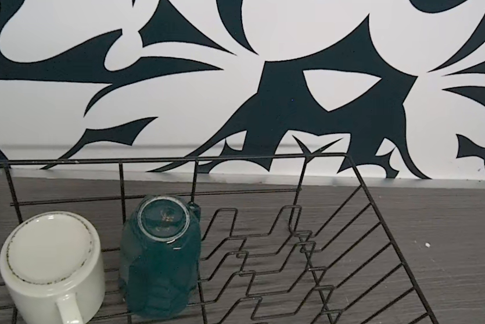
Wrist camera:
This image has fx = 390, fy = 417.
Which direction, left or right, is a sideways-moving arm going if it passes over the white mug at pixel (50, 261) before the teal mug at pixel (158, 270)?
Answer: Right.
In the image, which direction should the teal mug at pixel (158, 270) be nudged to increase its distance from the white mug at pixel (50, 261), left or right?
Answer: Right.
